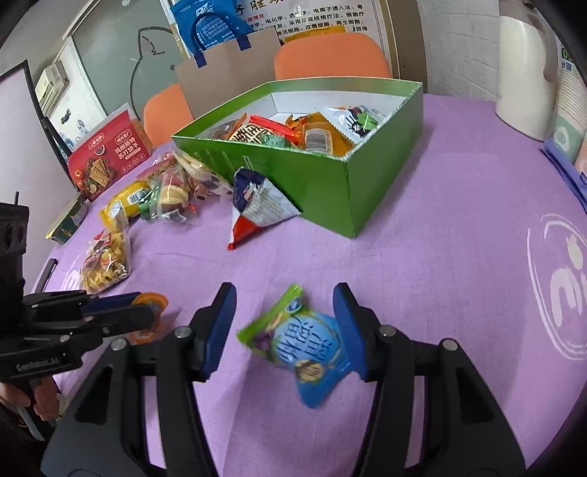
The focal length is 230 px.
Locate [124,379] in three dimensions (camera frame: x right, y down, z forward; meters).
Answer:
(-0.051, 0.048, 0.047)

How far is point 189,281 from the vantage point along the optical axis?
17.2 centimetres

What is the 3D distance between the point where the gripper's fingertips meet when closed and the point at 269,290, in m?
0.022

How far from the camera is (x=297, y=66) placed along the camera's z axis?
1.742 ft

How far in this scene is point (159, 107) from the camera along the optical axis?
78.5cm

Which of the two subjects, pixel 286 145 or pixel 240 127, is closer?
pixel 286 145

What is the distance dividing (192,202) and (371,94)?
0.259m

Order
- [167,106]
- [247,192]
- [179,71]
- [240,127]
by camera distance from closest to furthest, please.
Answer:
[247,192] → [240,127] → [179,71] → [167,106]

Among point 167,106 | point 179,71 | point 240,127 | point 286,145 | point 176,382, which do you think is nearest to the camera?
point 176,382

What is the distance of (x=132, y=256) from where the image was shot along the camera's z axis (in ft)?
0.723

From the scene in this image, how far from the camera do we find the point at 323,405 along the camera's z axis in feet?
0.295

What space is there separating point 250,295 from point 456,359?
12.8 centimetres

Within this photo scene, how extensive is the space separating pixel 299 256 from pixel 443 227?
0.368 ft

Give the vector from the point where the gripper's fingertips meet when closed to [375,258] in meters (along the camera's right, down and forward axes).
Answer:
(0.060, -0.018, 0.011)

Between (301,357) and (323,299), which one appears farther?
(323,299)

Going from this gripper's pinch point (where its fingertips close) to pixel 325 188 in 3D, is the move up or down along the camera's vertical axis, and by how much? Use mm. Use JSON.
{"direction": "up", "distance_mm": 62}

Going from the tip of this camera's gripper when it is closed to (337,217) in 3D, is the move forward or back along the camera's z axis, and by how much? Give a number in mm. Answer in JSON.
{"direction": "forward", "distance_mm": 19}

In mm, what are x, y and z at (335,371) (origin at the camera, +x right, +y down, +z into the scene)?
(27, 72, 97)

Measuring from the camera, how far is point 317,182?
0.447 feet

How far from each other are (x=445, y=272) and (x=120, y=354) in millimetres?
175

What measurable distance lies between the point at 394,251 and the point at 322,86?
0.876 feet

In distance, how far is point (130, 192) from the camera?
0.271m

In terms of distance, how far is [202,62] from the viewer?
60.5 cm

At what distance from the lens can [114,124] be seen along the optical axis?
1.300ft

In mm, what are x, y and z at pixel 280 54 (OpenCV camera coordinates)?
(-9, -525, 523)

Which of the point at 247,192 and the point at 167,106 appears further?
the point at 167,106

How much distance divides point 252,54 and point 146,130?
0.624 m
